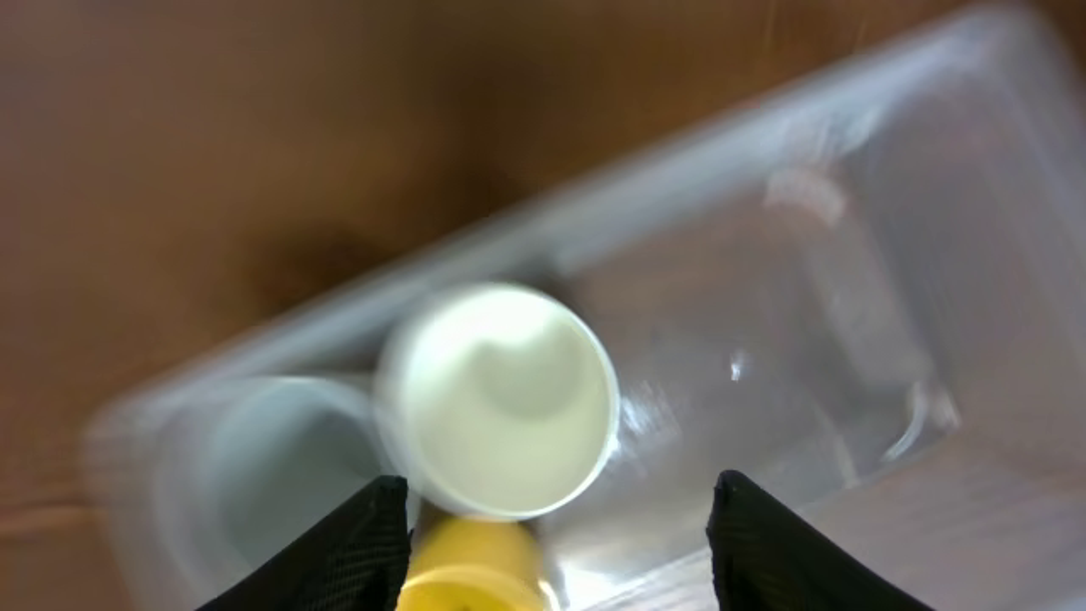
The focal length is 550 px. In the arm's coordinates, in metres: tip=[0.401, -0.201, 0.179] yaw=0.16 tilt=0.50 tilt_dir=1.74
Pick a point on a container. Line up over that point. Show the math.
Container: at (817, 265)
Where the gripper would land: (546, 410)
Offset right in the picture ≈ 0.136 m
Offset up in the picture ≈ 0.062 m
Picture right, in the arm's axes = (cos(yaw), sin(yaw)) = (cos(0.16), sin(0.16)) = (0.987, 0.159)
Picture up, in the arm's axes = (-sin(yaw), cos(yaw)) = (-0.159, 0.987)
Move = offset right × picture right + offset up × picture up = 0.136 × (0.987, 0.159) + 0.062 × (-0.159, 0.987) = (0.124, 0.083) m
New position = tip + move = (0.401, -0.201) + (0.124, 0.083) = (0.525, -0.118) m
Distance to move = √(0.124² + 0.083²) = 0.149 m
Lined up already (within 0.02 m)? 0.149 ≥ 0.02, so no
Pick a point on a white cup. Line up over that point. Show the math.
White cup: at (496, 372)
Where the gripper would land: (546, 410)
Offset right in the picture ≈ -0.018 m
Offset up in the picture ≈ 0.013 m
Picture right, in the arm's axes = (cos(yaw), sin(yaw)) = (cos(0.16), sin(0.16)) = (0.987, 0.159)
Picture up, in the arm's axes = (-sin(yaw), cos(yaw)) = (-0.159, 0.987)
Move = offset right × picture right + offset up × picture up = -0.018 × (0.987, 0.159) + 0.013 × (-0.159, 0.987) = (-0.020, 0.010) m
New position = tip + move = (0.401, -0.201) + (-0.020, 0.010) = (0.381, -0.191) m
Distance to move = √((-0.020)² + 0.010²) = 0.022 m
Lined up already (within 0.02 m)? 0.022 ≥ 0.02, so no
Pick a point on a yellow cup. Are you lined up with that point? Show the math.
Yellow cup: at (472, 574)
Where the gripper would land: (546, 410)
Offset right in the picture ≈ -0.026 m
Offset up in the picture ≈ -0.058 m
Picture right, in the arm's axes = (cos(yaw), sin(yaw)) = (cos(0.16), sin(0.16)) = (0.987, 0.159)
Picture up, in the arm's axes = (-sin(yaw), cos(yaw)) = (-0.159, 0.987)
Move = offset right × picture right + offset up × picture up = -0.026 × (0.987, 0.159) + (-0.058) × (-0.159, 0.987) = (-0.016, -0.061) m
New position = tip + move = (0.401, -0.201) + (-0.016, -0.061) = (0.385, -0.262) m
Distance to move = √((-0.016)² + (-0.061)²) = 0.063 m
Lined up (within 0.02 m)? 0.063 ≥ 0.02, so no
